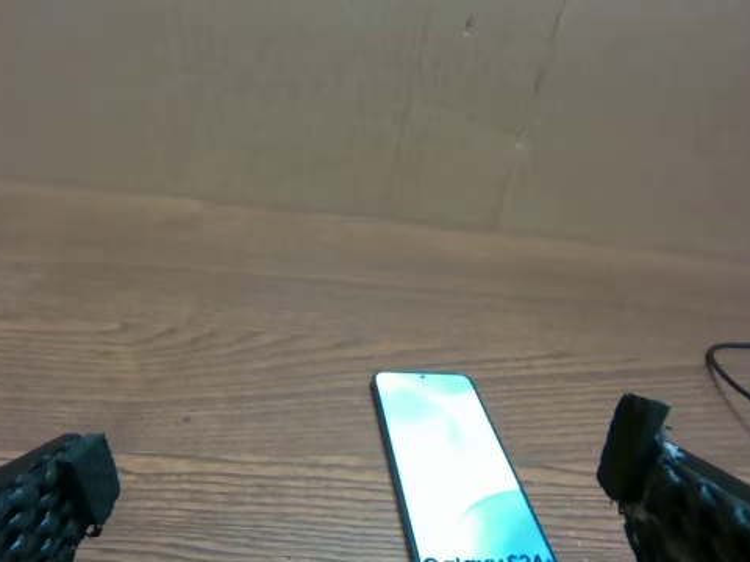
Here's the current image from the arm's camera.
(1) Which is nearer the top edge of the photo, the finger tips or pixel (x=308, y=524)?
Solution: the finger tips
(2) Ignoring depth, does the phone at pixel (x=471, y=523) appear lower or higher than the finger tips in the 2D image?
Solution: lower
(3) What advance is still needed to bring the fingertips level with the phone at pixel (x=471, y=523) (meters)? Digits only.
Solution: 0.115
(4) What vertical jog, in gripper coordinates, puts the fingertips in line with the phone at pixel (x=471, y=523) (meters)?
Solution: 0.163 down
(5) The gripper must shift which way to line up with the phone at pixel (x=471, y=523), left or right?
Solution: right
